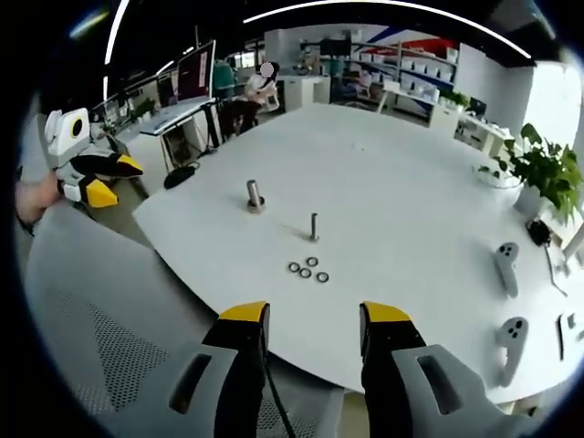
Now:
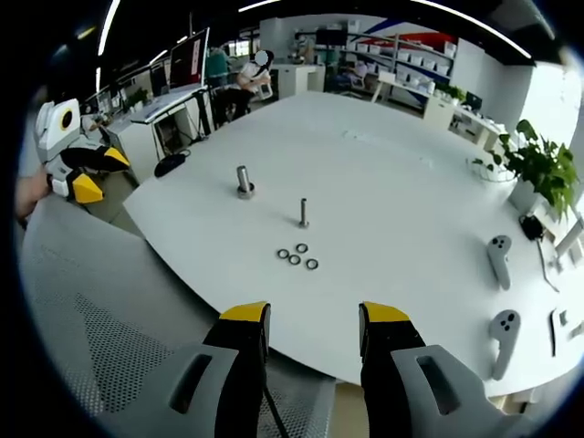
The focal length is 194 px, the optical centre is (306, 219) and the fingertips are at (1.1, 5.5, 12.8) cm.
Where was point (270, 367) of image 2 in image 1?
[278, 377]
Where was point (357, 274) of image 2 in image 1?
[366, 285]
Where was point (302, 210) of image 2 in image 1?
[313, 224]
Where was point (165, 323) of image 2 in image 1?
[173, 332]
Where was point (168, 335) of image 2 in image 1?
[174, 343]
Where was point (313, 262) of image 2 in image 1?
[324, 275]
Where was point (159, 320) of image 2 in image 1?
[167, 329]
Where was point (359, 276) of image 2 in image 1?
[368, 288]
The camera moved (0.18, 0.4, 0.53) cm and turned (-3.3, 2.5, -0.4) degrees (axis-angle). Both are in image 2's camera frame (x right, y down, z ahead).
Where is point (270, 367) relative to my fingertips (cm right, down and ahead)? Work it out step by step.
Match in image 1: (278, 377)
Lens distortion: too large to triangulate
Depth by eye ~ 18.4 cm
Right of the camera ~ -4.5 cm
Down from the camera ~ 18.2 cm
Offset = (right, down, depth) - fingertips = (-4.5, 18.2, 18.4) - (1.1, 5.5, 12.8) = (-5.6, 12.7, 5.6) cm
Between the fingers? no
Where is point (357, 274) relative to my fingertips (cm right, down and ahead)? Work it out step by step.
Match in image 1: (366, 285)
Lens distortion: small
Without the rotation = (366, 285) rotated by (3.3, -2.5, 0.4) degrees = (355, 272)
Disparity in x = 355 - 357 = -2 px, too small to triangulate
Depth by eye ~ 27.1 cm
Right of the camera ~ 7.5 cm
Down from the camera ~ 8.0 cm
Offset = (right, down, depth) - fingertips = (7.5, 8.0, 27.1) - (1.1, 5.5, 12.8) = (6.4, 2.5, 14.3) cm
Between the fingers? no
